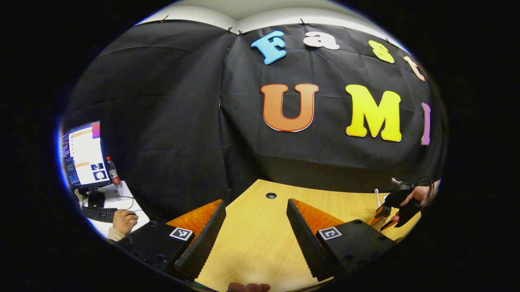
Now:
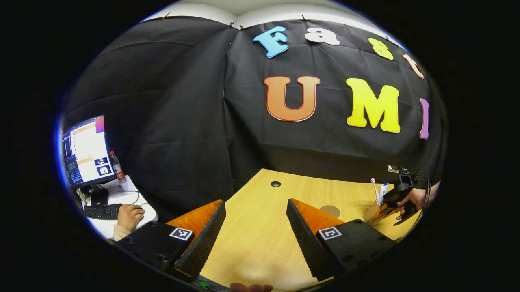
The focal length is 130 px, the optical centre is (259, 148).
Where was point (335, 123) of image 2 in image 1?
[334, 133]
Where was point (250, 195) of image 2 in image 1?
[244, 207]
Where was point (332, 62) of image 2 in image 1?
[331, 67]
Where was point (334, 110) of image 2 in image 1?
[333, 119]
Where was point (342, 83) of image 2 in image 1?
[341, 90]
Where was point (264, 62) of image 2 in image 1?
[261, 68]
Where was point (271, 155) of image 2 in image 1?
[267, 166]
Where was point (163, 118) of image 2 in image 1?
[159, 126]
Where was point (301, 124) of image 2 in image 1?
[298, 134]
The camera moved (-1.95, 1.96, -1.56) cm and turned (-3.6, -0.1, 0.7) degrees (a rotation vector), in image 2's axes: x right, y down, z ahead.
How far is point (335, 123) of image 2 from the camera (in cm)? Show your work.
In image 1: (334, 133)
Lens distortion: too large to triangulate
Depth by eye ≈ 54.8 cm
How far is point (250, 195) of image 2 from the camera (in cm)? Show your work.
In image 1: (244, 207)
Lens distortion: too large to triangulate
Depth by eye ≈ 51.2 cm
